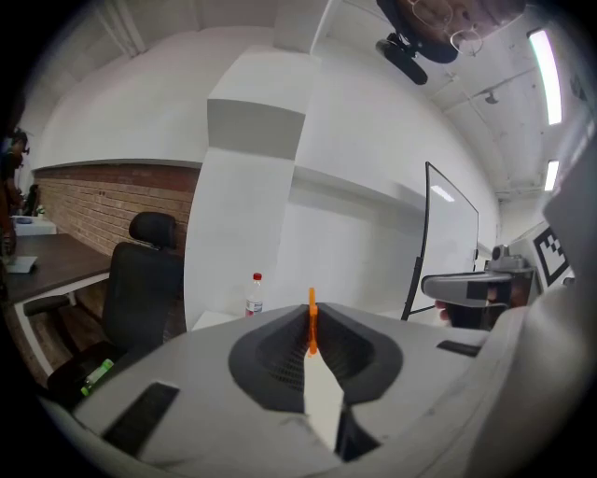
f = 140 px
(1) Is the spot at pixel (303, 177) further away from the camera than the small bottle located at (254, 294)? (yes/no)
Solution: yes
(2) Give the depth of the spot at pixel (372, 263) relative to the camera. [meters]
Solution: About 0.859 meters from the camera.
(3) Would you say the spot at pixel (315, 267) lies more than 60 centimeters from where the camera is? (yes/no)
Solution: yes
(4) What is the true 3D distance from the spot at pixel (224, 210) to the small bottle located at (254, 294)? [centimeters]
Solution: They're about 34.0 centimeters apart.
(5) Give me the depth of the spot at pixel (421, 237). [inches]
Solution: Approximately 38.2 inches.
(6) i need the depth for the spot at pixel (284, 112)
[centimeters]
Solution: 40.4 centimeters from the camera.
